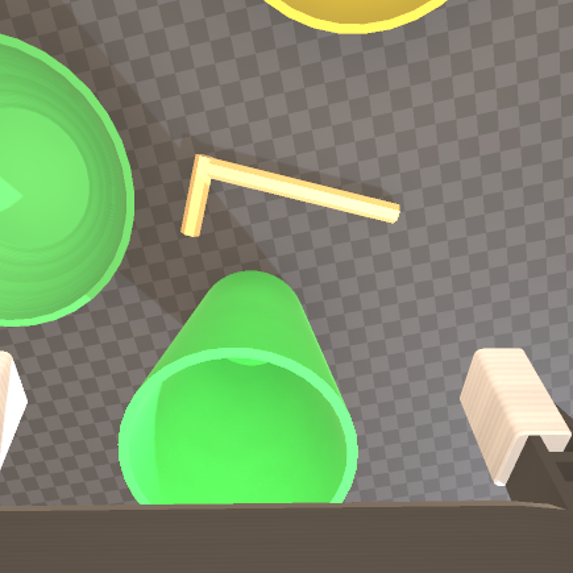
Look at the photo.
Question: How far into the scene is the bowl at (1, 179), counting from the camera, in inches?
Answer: It's roughly 9.2in from the lens.

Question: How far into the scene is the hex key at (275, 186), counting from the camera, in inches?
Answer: It's roughly 9.2in from the lens.

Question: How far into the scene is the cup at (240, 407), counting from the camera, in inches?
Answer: It's roughly 9.1in from the lens.

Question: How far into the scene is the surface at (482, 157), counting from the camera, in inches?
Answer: It's roughly 9.4in from the lens.

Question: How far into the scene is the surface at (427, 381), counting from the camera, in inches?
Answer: It's roughly 10.7in from the lens.

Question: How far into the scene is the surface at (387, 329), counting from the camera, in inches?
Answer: It's roughly 10.4in from the lens.

